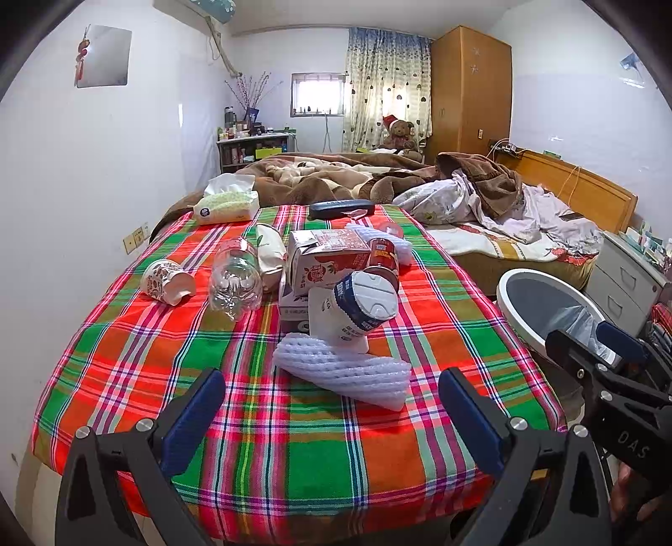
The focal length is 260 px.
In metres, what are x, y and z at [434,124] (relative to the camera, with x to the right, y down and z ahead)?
(1.056, -1.777, 2.109)

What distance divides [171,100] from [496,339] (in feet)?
6.87

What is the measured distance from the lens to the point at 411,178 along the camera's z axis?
825 mm

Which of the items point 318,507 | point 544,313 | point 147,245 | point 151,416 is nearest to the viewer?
point 318,507

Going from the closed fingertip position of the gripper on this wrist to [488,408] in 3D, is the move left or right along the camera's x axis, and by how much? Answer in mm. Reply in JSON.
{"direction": "right", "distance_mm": 55}

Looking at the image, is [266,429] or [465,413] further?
[266,429]

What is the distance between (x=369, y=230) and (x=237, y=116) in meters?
2.73

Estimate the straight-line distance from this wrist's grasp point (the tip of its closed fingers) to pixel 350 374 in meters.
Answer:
0.06

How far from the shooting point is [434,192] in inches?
30.39

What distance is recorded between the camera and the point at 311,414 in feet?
0.60

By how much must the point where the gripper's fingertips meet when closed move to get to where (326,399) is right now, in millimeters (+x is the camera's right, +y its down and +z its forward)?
(-5, 49, 65)

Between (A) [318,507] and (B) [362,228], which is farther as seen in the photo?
(B) [362,228]

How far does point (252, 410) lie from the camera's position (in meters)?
0.18

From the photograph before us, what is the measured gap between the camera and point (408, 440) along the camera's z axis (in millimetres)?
164

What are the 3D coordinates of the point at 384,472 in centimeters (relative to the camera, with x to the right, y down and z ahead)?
(3.5, 12.2, 14.4)

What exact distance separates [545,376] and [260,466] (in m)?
0.29

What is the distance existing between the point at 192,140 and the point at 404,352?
2.18 m

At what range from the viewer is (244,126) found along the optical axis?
6.973ft

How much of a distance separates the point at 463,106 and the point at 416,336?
7.509 ft

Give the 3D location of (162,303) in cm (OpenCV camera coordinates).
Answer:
(-22.4, 1.2, 28.6)

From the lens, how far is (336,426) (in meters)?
0.17

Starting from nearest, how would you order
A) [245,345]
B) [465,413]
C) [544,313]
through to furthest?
[465,413], [245,345], [544,313]

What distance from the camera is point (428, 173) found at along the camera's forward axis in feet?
3.33

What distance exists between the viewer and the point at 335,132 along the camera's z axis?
2384 mm

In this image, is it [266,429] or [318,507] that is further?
[266,429]

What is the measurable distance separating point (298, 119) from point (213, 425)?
9.567 feet

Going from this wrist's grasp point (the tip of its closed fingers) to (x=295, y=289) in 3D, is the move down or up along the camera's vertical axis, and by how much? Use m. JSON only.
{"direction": "up", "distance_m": 0.040}
